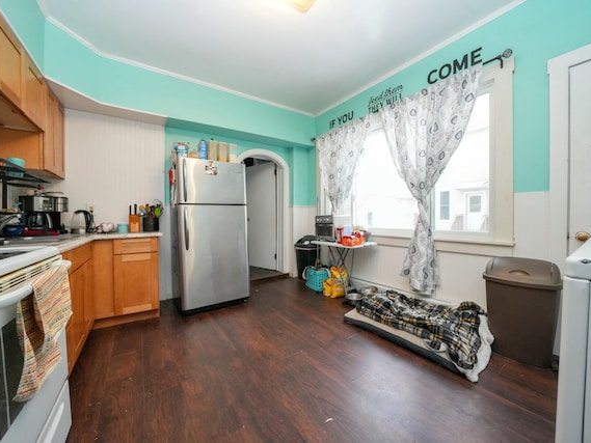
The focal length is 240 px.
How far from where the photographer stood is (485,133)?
221 cm

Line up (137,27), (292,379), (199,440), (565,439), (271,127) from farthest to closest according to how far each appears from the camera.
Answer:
(271,127), (137,27), (292,379), (199,440), (565,439)

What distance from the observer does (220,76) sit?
2.92 m

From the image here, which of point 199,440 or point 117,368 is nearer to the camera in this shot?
point 199,440

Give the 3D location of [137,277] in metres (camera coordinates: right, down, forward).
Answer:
(-1.57, 0.56, 2.36)

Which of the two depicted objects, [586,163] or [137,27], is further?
[137,27]

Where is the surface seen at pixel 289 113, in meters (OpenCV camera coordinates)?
(-0.10, -1.71, 3.79)

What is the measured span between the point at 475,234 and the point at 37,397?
9.74ft

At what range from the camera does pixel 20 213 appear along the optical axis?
159 cm

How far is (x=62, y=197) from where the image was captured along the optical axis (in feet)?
7.49

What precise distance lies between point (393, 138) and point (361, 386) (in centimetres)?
249

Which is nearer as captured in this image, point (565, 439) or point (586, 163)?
point (565, 439)

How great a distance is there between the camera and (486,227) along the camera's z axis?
219 centimetres

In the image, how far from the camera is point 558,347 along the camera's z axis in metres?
1.76

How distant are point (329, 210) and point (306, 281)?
1.18 meters

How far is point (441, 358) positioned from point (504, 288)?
2.21 ft

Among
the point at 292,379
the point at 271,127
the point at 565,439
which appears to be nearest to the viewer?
the point at 565,439

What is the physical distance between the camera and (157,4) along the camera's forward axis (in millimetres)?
1928

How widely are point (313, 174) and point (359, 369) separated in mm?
3113

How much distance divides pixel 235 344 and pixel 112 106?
2720 millimetres

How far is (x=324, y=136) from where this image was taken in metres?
3.76

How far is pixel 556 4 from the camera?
176 cm

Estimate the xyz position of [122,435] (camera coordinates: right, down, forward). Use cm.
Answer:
(-84, 104, 115)
